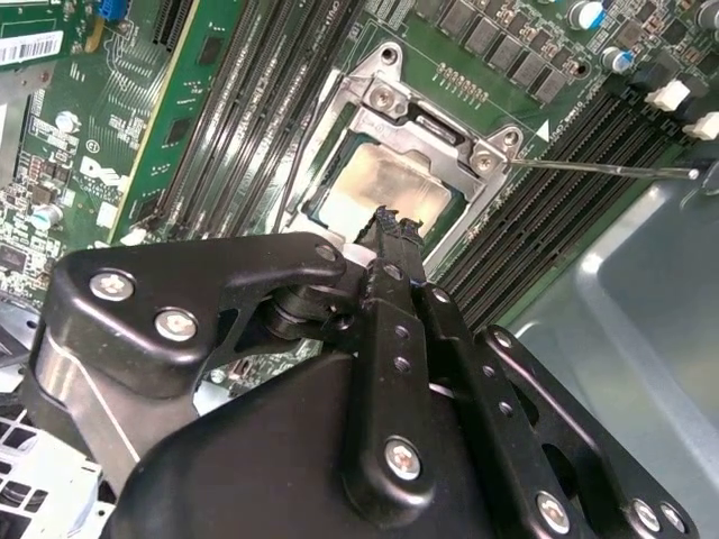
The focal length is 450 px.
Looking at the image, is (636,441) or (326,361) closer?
(326,361)

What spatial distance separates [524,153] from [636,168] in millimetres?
45

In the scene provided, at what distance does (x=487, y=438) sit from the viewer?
76mm

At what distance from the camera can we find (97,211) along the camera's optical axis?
19.0cm

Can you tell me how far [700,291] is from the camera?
0.15 m

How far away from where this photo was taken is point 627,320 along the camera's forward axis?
16.8cm

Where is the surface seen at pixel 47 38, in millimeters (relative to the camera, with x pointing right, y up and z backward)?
(-86, 63, -122)

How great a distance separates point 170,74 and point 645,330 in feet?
0.59

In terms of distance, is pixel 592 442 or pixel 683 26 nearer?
pixel 592 442

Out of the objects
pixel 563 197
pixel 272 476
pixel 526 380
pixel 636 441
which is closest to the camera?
pixel 272 476

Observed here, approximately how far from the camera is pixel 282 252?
0.340 feet

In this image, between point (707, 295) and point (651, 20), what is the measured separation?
9.4cm

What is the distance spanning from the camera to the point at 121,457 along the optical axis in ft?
0.20

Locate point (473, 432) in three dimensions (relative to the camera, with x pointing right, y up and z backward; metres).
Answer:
(0.021, -0.030, -0.080)

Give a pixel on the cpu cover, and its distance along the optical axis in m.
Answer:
(383,118), 0.162 m

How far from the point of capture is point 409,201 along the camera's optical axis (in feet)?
0.58

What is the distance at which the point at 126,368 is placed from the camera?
0.213ft

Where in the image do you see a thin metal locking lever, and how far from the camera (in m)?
(608, 167), 0.173 m

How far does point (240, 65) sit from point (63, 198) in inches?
3.86
